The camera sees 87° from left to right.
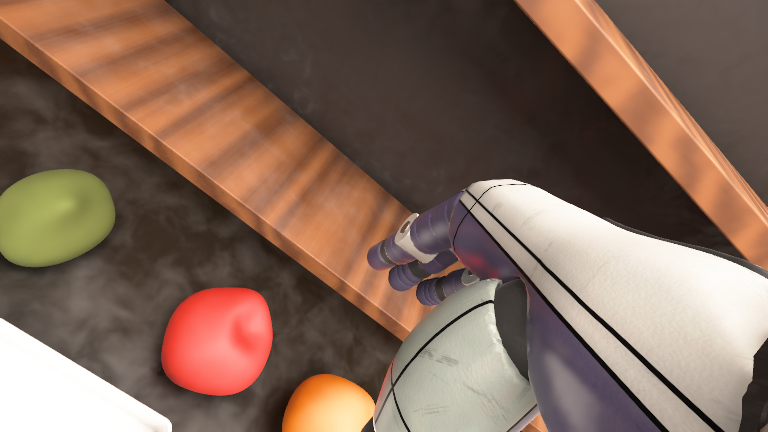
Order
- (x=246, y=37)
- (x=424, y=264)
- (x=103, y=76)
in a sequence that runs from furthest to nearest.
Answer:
(x=246, y=37) → (x=103, y=76) → (x=424, y=264)

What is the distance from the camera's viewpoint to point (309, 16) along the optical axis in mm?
464

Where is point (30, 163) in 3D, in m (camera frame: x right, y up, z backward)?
(-0.338, 0.050, -0.385)

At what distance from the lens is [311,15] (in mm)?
463

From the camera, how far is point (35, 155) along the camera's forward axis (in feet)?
1.283

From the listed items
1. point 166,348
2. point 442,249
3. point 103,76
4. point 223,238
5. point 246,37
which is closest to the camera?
point 442,249

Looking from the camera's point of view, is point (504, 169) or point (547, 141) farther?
point (504, 169)

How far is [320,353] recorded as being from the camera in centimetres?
47.3

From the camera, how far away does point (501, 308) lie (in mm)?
80

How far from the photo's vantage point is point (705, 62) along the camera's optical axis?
386 millimetres

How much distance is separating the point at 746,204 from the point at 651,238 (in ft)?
0.941

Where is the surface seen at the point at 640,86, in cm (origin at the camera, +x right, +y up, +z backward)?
(16.1, 8.1, -25.3)

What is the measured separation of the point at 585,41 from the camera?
24.6 cm

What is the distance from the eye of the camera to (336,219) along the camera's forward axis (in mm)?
494

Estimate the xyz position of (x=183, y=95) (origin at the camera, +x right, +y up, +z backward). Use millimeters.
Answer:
(-221, 133, -444)

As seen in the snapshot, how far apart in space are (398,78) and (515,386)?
44.9 cm

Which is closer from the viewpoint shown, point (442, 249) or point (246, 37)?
point (442, 249)

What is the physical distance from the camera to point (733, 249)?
19.45 inches

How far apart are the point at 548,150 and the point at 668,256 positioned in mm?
454

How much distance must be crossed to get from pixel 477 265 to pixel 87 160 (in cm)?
46.3

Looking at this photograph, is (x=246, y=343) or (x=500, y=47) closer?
(x=246, y=343)

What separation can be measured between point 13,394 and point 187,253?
0.176 m

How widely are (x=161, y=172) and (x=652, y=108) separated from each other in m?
0.476
